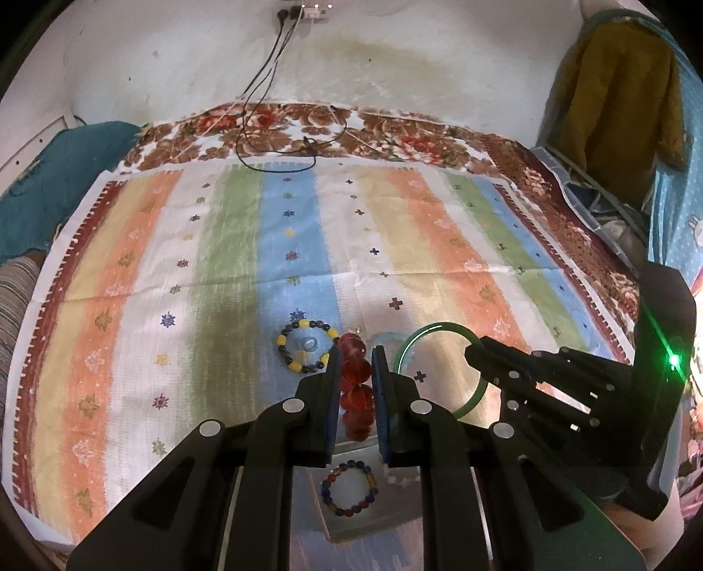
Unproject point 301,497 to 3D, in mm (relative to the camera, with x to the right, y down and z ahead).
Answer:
(-56, 212, 212)

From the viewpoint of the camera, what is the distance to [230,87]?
64.1cm

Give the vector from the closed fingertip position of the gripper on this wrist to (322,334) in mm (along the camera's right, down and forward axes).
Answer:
(-43, 23, 218)

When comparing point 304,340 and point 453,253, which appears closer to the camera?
point 304,340

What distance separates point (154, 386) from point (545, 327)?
639 mm

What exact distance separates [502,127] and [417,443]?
133.0 cm

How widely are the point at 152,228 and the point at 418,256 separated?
1.700 ft

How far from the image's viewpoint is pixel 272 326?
0.342m

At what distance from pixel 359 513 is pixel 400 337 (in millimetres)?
234

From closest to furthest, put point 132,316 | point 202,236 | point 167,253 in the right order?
point 132,316 → point 167,253 → point 202,236

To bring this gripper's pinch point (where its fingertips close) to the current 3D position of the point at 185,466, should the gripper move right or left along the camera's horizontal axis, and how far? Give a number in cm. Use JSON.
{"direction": "left", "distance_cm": 4.4}

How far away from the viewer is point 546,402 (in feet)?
0.347

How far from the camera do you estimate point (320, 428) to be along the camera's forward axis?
71mm

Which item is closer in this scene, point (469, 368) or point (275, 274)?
point (469, 368)

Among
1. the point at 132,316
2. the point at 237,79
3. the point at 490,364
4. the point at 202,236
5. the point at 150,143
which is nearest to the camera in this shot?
the point at 490,364

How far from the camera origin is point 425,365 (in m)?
0.343

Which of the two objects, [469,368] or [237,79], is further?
[237,79]

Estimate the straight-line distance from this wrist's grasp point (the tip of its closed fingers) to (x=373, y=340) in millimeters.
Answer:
228

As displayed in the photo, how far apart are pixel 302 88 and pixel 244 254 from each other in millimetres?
703

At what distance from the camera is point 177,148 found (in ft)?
1.907

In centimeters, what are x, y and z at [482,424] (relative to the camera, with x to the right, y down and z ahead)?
(16.3, 17.4, 29.0)

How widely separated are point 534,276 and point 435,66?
82.1 centimetres

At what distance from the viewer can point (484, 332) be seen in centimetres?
39.8

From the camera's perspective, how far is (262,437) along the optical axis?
2.44 inches

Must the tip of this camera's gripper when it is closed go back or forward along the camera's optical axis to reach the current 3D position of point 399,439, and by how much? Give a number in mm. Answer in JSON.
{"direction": "back", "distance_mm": 63}

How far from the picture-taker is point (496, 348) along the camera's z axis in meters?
0.170

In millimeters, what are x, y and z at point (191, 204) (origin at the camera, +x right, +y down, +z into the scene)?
(-340, -177, 462)
